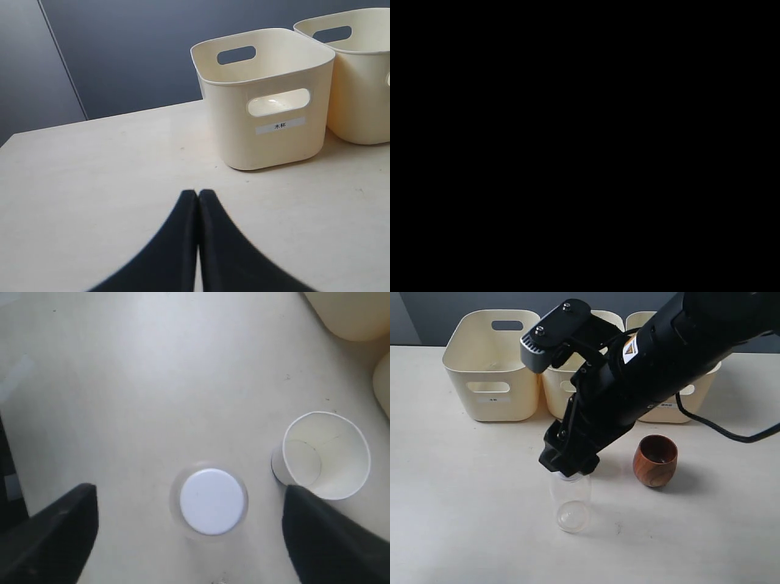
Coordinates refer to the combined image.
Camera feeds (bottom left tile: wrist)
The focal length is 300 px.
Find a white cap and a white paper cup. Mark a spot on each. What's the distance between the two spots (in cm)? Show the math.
White cap: pixel (211, 501), depth ≈ 17.9 cm
White paper cup: pixel (327, 455), depth ≈ 32.0 cm
Difference in the image plane ≈ 13.1 cm
Depth difference = 32.0 − 17.9 = 14.1 cm
Straight-line distance = √(difference in the image plane² + depth difference²) = √(13.1² + 14.1²) = 19.2 cm
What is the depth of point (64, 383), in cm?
36.7
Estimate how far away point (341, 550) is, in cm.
8.0
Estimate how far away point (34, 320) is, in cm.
39.0
